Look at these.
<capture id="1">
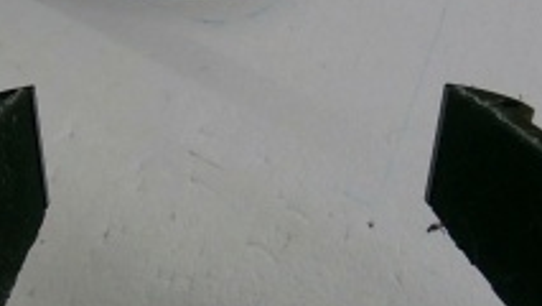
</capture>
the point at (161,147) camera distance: 8 in
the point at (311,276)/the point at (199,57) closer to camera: the point at (311,276)
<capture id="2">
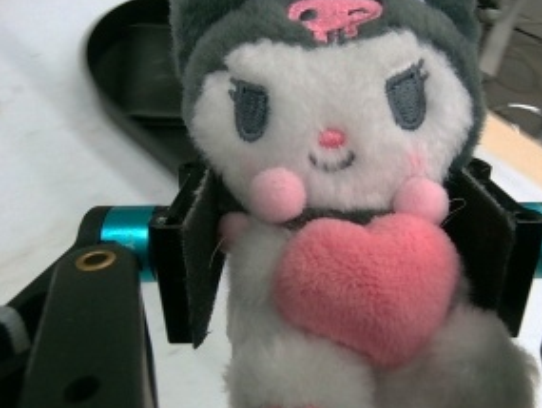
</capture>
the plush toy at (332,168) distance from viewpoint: 3 in
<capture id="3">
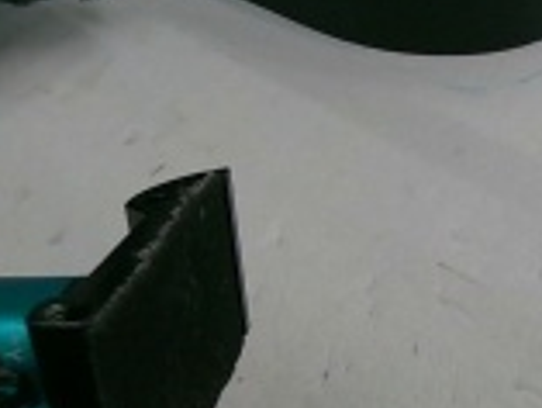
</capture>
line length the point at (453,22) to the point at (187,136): 4 in
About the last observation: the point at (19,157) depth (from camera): 9 in
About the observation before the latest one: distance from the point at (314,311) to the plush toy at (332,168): 1 in
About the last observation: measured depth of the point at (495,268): 7 in
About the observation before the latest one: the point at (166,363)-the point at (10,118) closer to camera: the point at (166,363)
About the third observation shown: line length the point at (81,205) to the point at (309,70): 3 in
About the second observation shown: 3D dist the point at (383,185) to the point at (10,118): 12 in
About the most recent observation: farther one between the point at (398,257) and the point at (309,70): the point at (309,70)
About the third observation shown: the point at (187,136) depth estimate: 9 in
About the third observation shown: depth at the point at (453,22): 9 in
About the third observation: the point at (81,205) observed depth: 8 in
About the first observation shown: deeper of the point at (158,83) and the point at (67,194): the point at (158,83)
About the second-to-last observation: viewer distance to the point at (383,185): 3 in
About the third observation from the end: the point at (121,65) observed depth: 8 in
